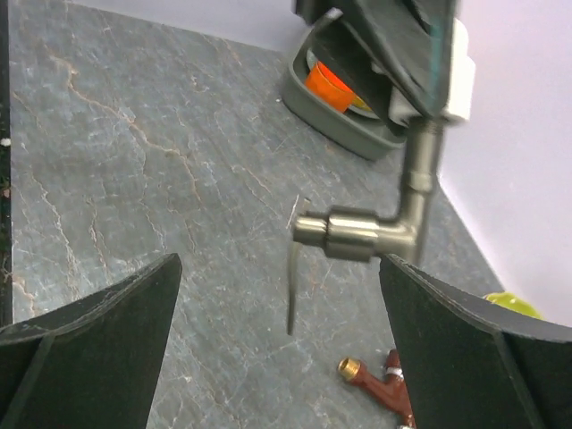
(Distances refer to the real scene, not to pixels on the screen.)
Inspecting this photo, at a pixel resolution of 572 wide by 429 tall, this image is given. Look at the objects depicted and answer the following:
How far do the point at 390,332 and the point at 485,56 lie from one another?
555 millimetres

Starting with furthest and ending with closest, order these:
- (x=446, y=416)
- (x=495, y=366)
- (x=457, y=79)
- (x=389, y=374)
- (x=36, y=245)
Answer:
(x=389, y=374) > (x=36, y=245) > (x=457, y=79) > (x=446, y=416) > (x=495, y=366)

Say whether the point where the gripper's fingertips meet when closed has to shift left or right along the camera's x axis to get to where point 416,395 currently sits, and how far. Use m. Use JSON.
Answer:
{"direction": "right", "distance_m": 0.044}

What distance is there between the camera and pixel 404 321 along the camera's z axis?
0.12 meters

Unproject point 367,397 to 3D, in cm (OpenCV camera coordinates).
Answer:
(9.2, 20.1, 38.3)

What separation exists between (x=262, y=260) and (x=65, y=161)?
0.783 feet

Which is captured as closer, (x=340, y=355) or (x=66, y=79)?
(x=340, y=355)

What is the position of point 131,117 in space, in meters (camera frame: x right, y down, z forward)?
(-0.193, -0.124, 0.439)

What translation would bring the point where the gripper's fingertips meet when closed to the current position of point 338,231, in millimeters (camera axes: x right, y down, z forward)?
(29, -12, 30)

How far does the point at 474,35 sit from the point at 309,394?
709 mm

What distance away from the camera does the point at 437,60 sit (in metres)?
0.16

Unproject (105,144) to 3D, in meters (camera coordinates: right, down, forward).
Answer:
(-0.207, -0.082, 0.400)

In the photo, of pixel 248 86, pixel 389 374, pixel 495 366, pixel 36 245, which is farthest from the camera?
pixel 248 86

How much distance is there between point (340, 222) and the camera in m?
0.18

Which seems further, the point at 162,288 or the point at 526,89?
the point at 526,89

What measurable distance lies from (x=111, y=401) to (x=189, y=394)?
24.3 cm

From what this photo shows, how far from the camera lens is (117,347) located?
0.306ft

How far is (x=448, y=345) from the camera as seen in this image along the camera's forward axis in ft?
0.29

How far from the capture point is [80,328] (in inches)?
3.05

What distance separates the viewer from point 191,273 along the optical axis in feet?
1.20

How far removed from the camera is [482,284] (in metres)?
0.60

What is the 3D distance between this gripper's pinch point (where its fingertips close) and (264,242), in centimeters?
28.4

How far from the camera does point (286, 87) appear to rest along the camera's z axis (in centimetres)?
58.6

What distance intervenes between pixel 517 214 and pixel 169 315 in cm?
68.0

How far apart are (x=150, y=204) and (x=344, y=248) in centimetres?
27.4

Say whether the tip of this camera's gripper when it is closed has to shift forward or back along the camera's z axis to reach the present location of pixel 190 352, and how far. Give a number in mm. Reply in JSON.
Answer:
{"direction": "forward", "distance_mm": 175}

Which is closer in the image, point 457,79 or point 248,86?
point 457,79
